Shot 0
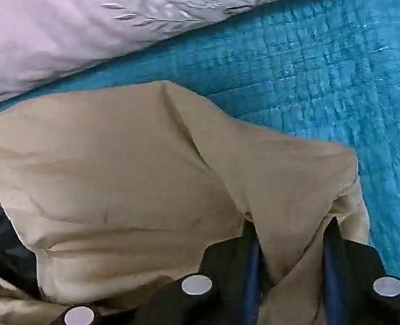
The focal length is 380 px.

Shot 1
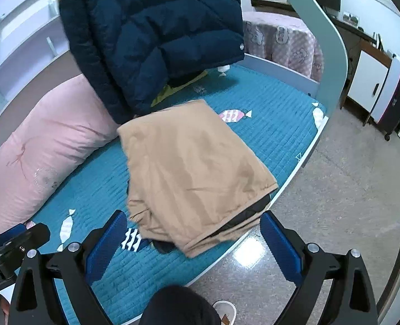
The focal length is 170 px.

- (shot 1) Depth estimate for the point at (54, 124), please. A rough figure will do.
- 18 inches
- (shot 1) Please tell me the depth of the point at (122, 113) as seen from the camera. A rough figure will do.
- 16 inches
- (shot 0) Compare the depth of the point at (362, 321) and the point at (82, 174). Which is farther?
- the point at (82, 174)
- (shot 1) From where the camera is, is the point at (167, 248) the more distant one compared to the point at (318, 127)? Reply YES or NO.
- NO
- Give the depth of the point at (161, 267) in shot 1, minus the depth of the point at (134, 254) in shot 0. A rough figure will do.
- 8 inches
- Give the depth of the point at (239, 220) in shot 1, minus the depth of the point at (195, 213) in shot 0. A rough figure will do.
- 5 inches
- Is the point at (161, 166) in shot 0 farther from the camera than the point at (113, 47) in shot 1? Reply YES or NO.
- NO
